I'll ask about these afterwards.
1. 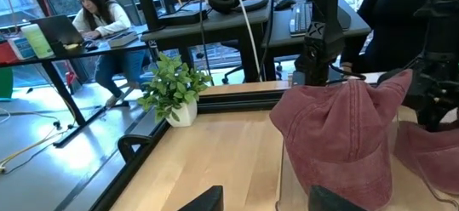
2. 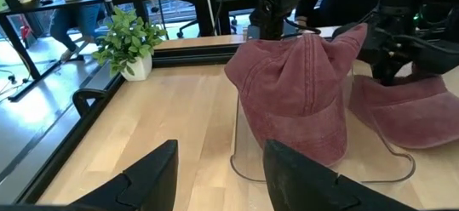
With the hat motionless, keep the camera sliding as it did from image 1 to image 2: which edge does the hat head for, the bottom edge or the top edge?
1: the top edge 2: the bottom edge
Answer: 1
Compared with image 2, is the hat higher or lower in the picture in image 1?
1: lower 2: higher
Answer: 1
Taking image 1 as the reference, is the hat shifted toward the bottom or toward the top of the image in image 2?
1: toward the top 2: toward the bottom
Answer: 1
